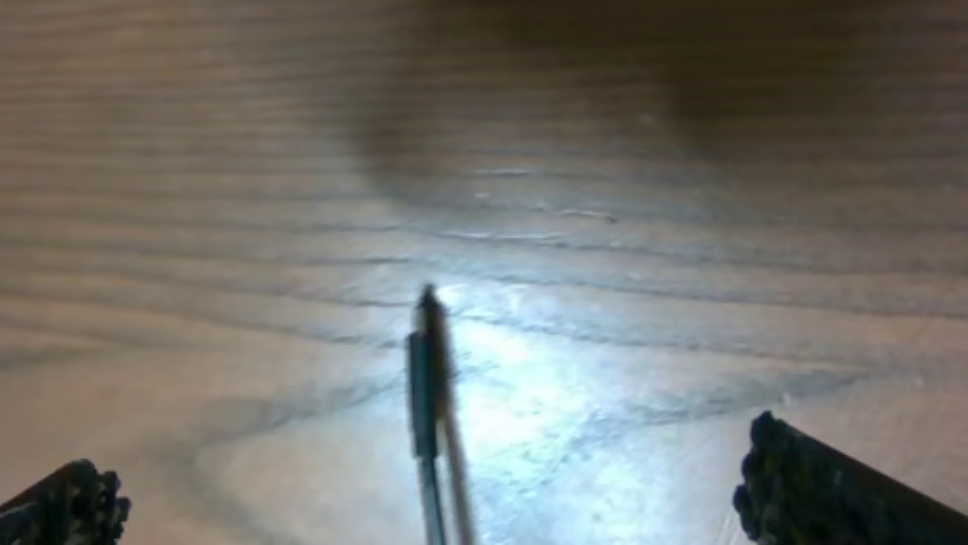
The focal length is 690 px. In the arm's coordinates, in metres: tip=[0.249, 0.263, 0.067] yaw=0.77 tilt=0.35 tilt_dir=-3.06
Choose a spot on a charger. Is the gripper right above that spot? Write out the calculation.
Charger: at (428, 362)
Going straight down, the gripper lands at: (485, 338)
Offset right in the picture ≈ -0.014 m
Offset up in the picture ≈ -0.007 m
Picture right, in the arm's axes = (cos(yaw), sin(yaw)) = (cos(0.77), sin(0.77)) = (0.718, 0.696)
Picture up, in the arm's axes = (-sin(yaw), cos(yaw)) = (-0.696, 0.718)
Move = offset right × picture right + offset up × picture up = -0.014 × (0.718, 0.696) + (-0.007) × (-0.696, 0.718) = (-0.005, -0.015) m
Target = tip + move = (0.249, 0.263) + (-0.005, -0.015) = (0.244, 0.248) m
Length of the move = √((-0.005)² + (-0.015)²) = 0.016 m
Lined up (within 0.02 m)? 0.016 < 0.02, so yes
